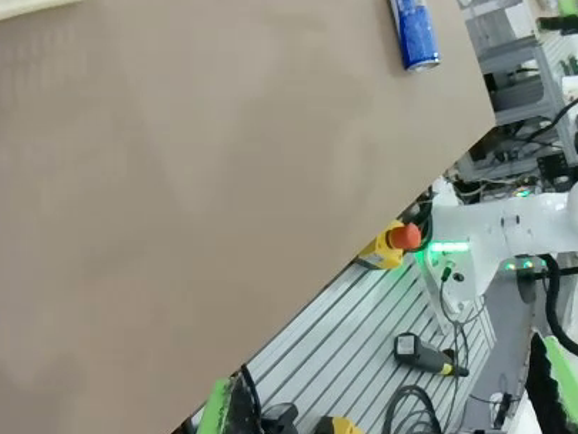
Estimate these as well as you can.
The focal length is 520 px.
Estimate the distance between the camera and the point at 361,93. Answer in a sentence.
The depth is 64.9 cm.
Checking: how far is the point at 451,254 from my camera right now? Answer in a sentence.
The point at 451,254 sits about 94.6 cm away.
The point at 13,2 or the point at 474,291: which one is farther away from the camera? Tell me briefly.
the point at 474,291
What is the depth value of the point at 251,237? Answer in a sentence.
It's 47.9 cm away.
